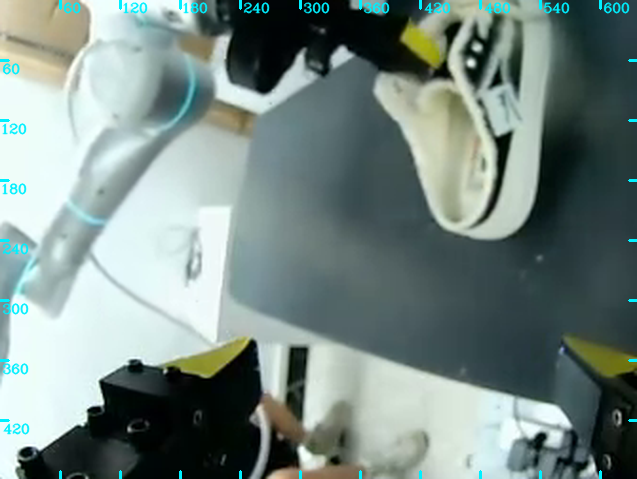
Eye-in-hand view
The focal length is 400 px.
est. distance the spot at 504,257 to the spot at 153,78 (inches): 14
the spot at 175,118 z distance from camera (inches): 16
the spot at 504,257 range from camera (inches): 12
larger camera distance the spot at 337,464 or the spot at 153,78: spot at 337,464
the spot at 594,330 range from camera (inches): 9
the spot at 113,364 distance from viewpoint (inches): 56
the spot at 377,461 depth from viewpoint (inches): 50
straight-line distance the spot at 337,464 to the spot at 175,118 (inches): 66
